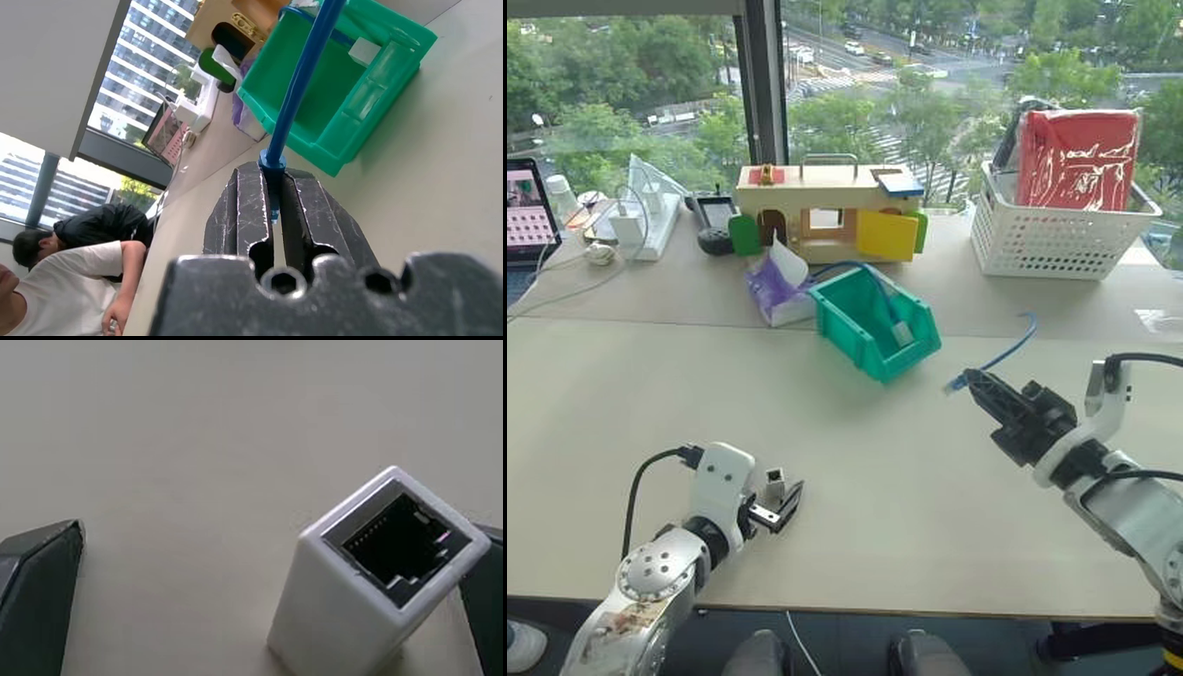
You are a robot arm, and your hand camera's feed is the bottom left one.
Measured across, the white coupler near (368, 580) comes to 0.8 inches.
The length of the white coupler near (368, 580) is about 1.5 inches.
